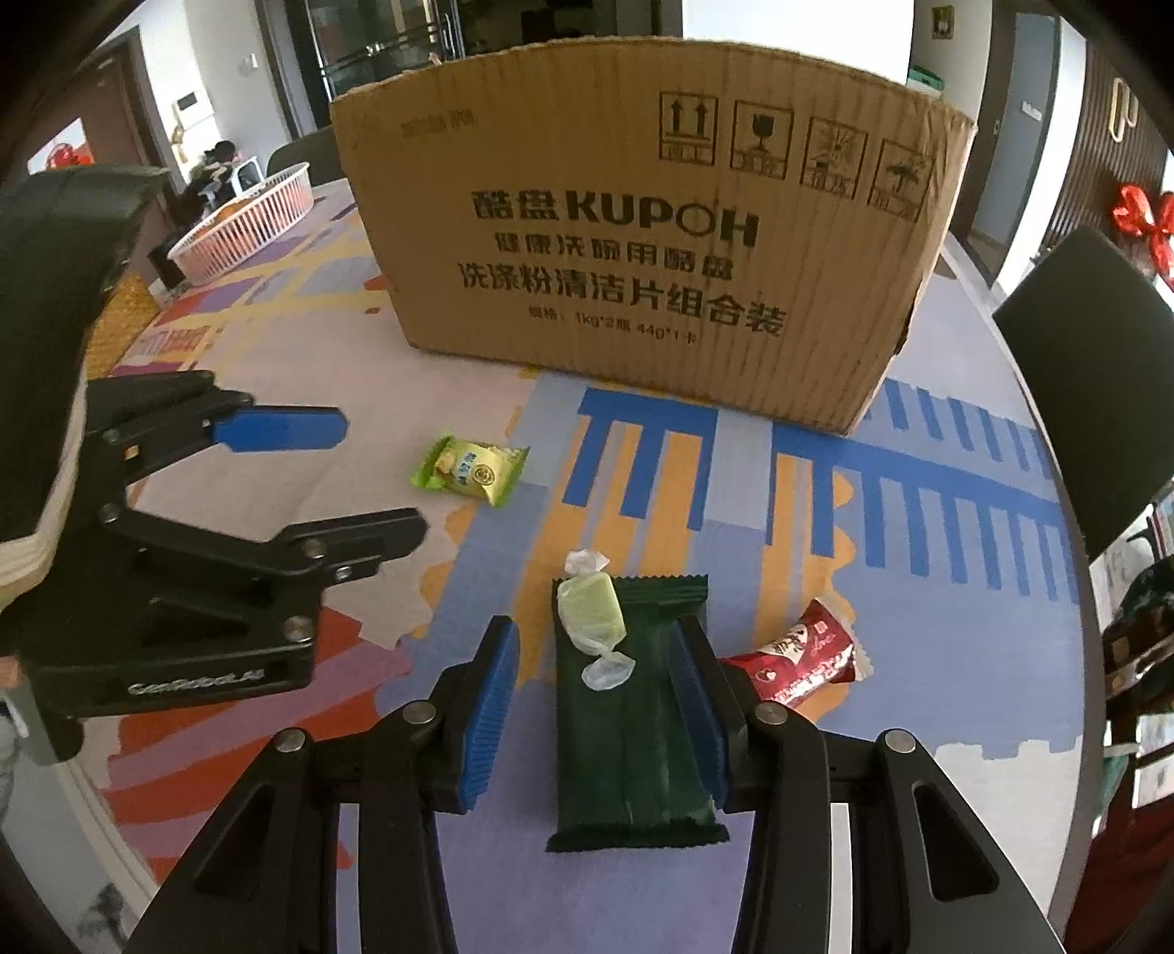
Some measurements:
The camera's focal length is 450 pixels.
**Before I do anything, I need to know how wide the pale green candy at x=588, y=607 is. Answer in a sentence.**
The estimated width of the pale green candy at x=588, y=607 is 1.8 cm.

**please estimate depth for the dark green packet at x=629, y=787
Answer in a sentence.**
The range from the camera to the dark green packet at x=629, y=787 is 11.1 cm.

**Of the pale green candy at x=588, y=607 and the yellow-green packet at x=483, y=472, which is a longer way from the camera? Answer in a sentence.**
Between the yellow-green packet at x=483, y=472 and the pale green candy at x=588, y=607, the one that lies farther from the camera is the yellow-green packet.

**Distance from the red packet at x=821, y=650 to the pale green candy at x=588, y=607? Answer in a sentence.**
A straight line from the pale green candy at x=588, y=607 to the red packet at x=821, y=650 would be 7.3 cm long.

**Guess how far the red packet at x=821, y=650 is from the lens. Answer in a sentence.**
Seen from the camera, the red packet at x=821, y=650 lies at a depth of 12.0 cm.

